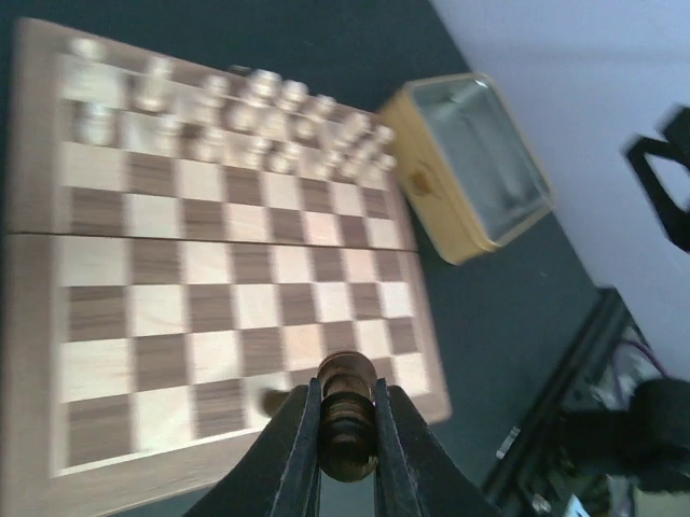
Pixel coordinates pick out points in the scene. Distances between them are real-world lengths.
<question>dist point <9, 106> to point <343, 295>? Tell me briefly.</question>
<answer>Approximately 9.7 inches.</answer>
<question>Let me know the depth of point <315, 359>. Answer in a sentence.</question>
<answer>It's 11.5 inches away.</answer>
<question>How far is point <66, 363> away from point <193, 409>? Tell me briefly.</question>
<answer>Looks like 2.7 inches.</answer>
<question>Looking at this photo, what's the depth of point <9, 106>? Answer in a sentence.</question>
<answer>That's 10.0 inches.</answer>
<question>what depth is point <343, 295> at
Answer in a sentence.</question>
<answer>It's 12.7 inches away.</answer>
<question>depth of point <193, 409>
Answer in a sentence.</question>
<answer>The camera is 9.3 inches from point <193, 409>.</answer>
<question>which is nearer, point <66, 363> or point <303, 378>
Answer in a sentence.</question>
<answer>Pretty sure it's point <66, 363>.</answer>
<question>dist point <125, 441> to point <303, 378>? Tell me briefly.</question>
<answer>~4.3 inches</answer>
